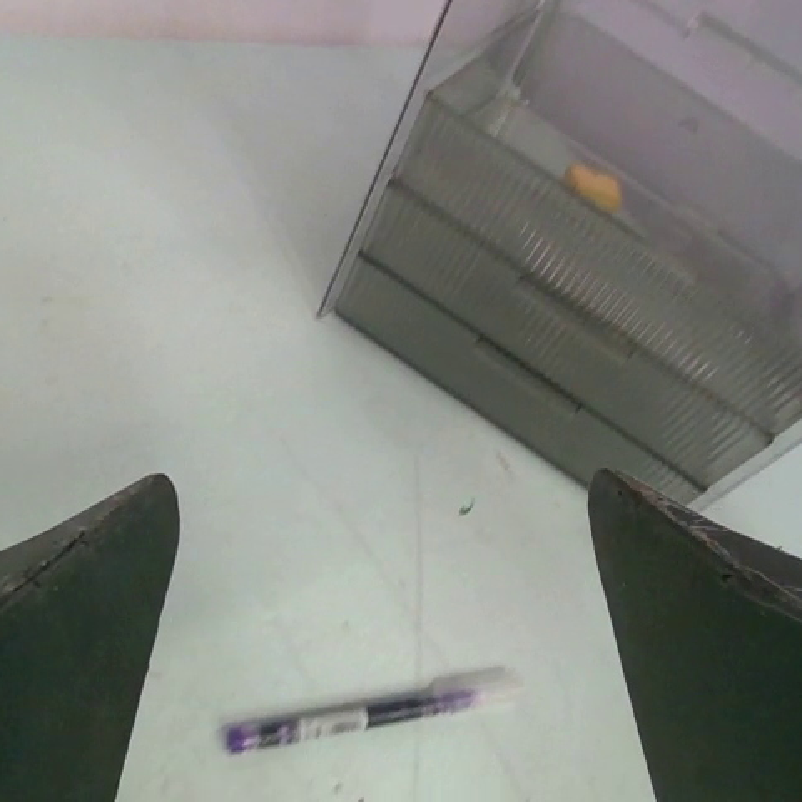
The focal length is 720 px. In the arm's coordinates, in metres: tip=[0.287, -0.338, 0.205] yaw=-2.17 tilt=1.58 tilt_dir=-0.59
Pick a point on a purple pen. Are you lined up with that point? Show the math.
Purple pen: at (370, 720)
Spot straight below the gripper: (208, 740)
Gap right in the picture: about 0.067 m
Gap up in the picture: about 0.013 m
Picture right, in the arm's axes = (cos(yaw), sin(yaw)) = (cos(-2.17), sin(-2.17)) = (-0.564, -0.826)
Picture up, in the arm's axes = (-sin(yaw), cos(yaw)) = (0.826, -0.564)
Move = gap right * picture right + gap up * picture up = 0.067 * (-0.564, -0.826) + 0.013 * (0.826, -0.564) = (-0.027, -0.063) m
New position = tip + move = (0.287, -0.338) + (-0.027, -0.063) = (0.260, -0.401) m
Length of the move = sqrt((-0.027)^2 + (-0.063)^2) = 0.069 m
Lined up (within 0.02 m)? 0.069 >= 0.02, so no
